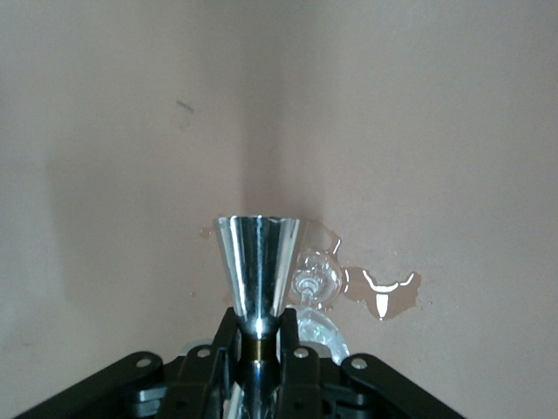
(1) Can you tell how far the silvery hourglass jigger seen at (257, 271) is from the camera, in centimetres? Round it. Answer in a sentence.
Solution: The distance between the lens and the silvery hourglass jigger seen at (257, 271) is 14 cm.
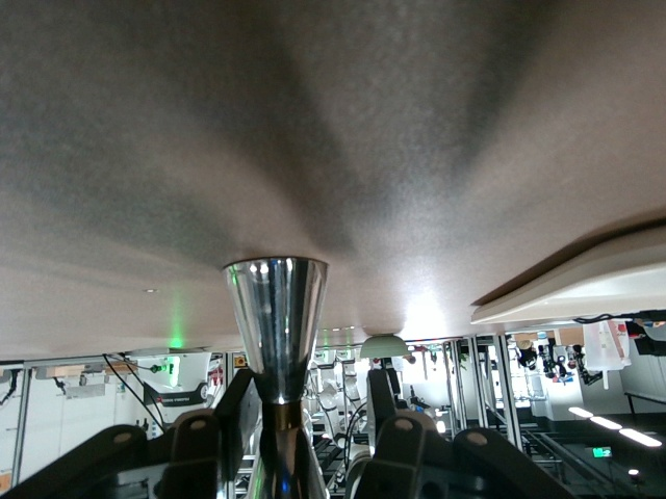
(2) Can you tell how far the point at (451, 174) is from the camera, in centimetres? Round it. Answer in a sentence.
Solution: The distance between the lens and the point at (451, 174) is 8 cm.
